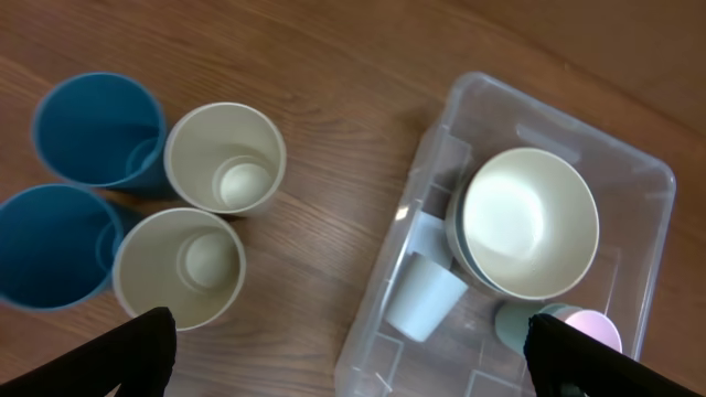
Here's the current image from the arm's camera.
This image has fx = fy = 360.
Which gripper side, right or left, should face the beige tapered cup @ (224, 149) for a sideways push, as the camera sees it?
Left
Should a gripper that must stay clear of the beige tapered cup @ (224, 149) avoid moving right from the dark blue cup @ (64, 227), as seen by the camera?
Yes
